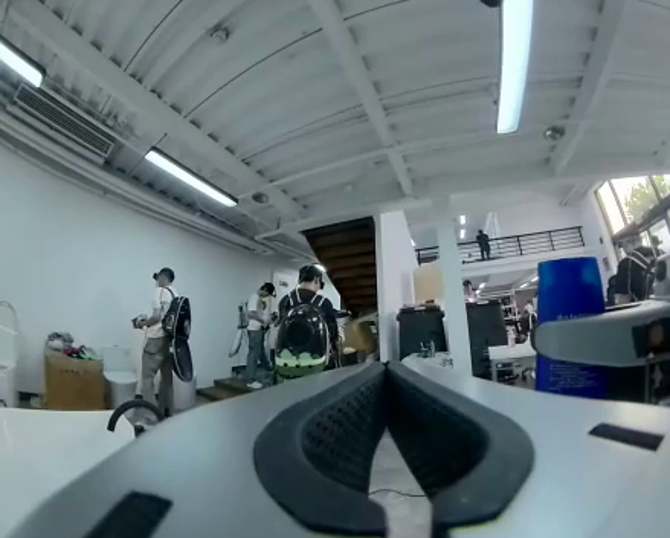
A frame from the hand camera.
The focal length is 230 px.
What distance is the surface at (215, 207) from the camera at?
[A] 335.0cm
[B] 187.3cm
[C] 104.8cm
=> A
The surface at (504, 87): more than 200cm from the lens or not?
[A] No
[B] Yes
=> A
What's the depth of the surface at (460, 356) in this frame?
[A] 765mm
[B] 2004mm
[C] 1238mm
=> B
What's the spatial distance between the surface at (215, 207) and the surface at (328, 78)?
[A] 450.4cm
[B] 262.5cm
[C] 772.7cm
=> B
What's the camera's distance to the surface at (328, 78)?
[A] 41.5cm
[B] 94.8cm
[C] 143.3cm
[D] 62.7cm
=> C
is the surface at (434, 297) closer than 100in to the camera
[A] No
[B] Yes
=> A
